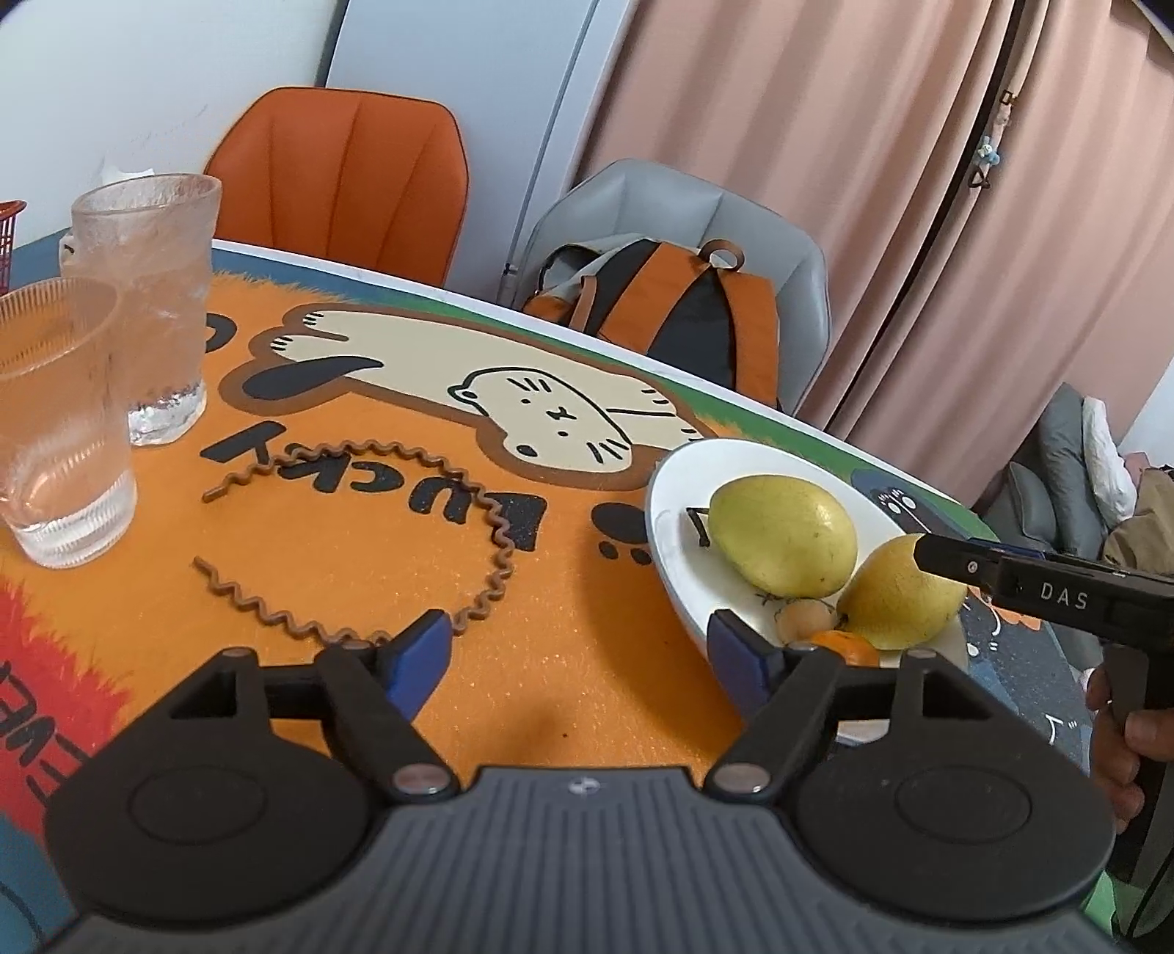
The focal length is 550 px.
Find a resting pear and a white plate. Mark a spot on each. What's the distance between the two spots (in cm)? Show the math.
Resting pear: at (784, 531), depth ~ 24.4 cm
White plate: at (674, 558), depth ~ 23.7 cm
Offset in the image plane ~ 5.5 cm
Depth offset = 24.4 - 23.7 = 0.7 cm
Straight-line distance = sqrt(offset in the image plane**2 + depth offset**2) = sqrt(5.5**2 + 0.7**2) = 5.5 cm
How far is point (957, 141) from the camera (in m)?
1.003
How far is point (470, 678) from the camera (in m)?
0.196
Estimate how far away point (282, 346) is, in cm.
32.0
